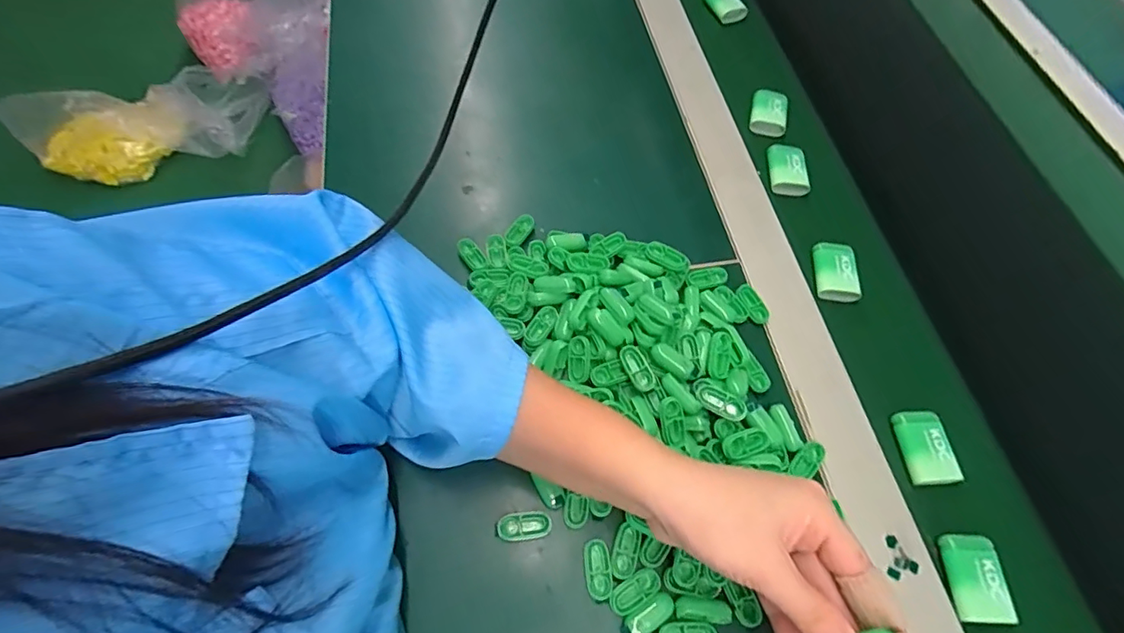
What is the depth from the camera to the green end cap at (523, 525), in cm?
34.0
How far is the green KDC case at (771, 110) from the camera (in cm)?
53.2
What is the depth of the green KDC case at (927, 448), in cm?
37.8
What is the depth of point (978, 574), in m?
0.333
